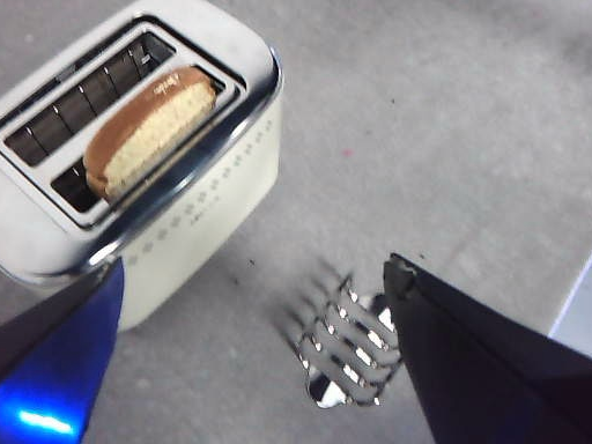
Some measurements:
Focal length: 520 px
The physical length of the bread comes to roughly 0.106 meters.
